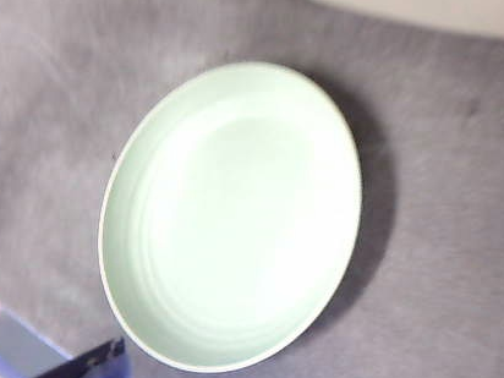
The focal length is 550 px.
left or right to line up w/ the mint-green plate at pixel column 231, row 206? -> The answer is left.
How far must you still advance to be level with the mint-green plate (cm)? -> Something like 23.4 cm.
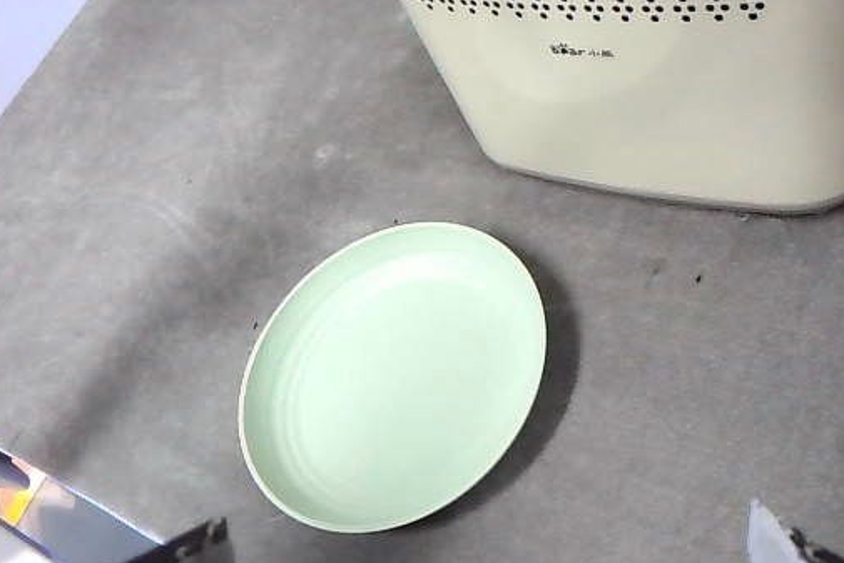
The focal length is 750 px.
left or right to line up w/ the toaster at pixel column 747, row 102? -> The answer is right.
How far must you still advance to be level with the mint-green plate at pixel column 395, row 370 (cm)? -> Something like 31.4 cm.
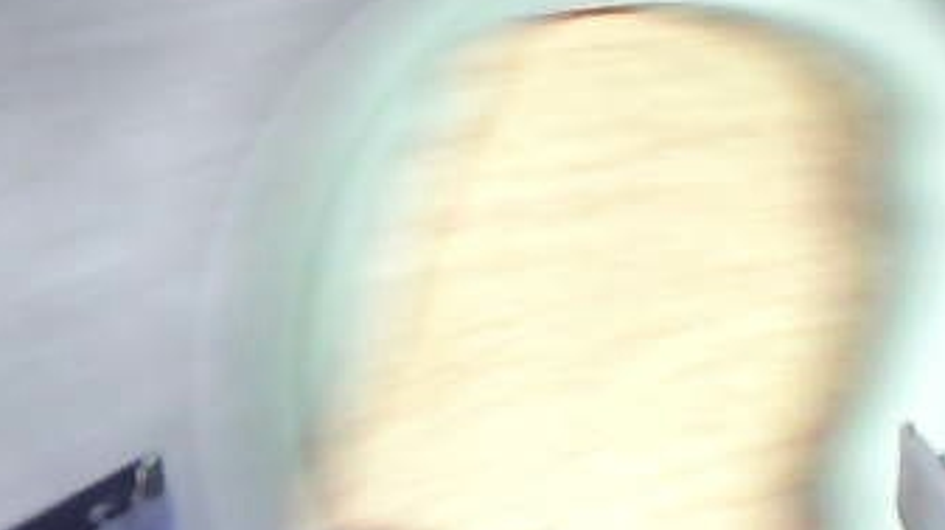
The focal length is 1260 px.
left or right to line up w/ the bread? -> The answer is right.
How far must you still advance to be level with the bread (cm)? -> Something like 12.6 cm.
